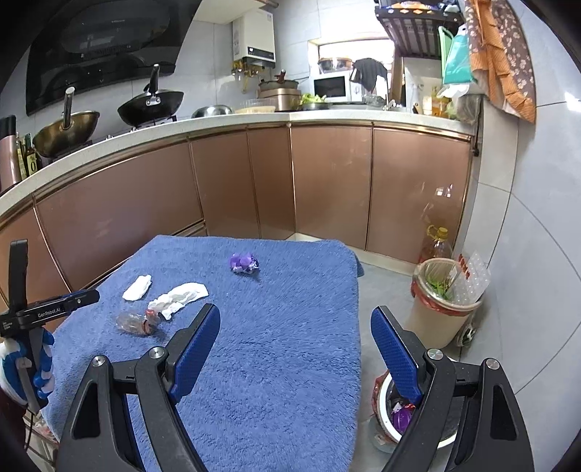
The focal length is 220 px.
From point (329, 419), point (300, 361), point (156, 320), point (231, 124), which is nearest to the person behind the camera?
point (329, 419)

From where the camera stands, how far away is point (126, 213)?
21.17 inches

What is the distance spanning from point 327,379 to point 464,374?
8.33 inches

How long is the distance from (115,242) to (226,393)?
591mm

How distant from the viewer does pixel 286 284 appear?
0.396 m

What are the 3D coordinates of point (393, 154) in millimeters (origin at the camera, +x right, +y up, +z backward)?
(421, 405, -848)

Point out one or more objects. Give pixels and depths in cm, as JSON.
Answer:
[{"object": "pale countertop", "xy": [225, 118], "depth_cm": 73.1}]

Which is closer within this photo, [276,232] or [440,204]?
[440,204]

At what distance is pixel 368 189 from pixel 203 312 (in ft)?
3.345

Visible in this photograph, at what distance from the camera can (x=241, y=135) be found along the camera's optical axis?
2.732 feet

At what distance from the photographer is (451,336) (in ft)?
2.030

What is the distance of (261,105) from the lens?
1.087 metres

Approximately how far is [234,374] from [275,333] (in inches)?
3.41

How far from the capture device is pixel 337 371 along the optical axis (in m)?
0.243

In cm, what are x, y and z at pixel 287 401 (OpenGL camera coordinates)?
(-1.0, -17.5, -21.3)

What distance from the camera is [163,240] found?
1.882 ft

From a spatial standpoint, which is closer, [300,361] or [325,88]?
[300,361]

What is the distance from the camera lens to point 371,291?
3.326 feet
